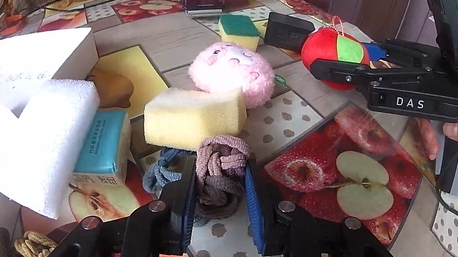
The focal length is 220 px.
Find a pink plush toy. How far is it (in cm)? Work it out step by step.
Position in the image: (234, 72)
Opposite edges: (195, 57), (273, 89)
Apparent span = sqrt((273 - 195)**2 + (89 - 57)**2) = 84 px
Physical span ~ 6.8 cm
Distance = focal length * physical span / apparent span = 220 * 6.8 / 84 = 17.8 cm
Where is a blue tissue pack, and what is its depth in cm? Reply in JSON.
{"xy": [104, 144], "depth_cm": 12.0}
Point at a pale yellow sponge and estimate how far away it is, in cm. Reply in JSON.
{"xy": [194, 118], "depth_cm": 12.1}
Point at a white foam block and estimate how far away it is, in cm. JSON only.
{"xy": [39, 144], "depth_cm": 9.1}
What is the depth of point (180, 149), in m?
0.130
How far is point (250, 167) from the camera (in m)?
0.106
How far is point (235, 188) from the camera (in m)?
0.102
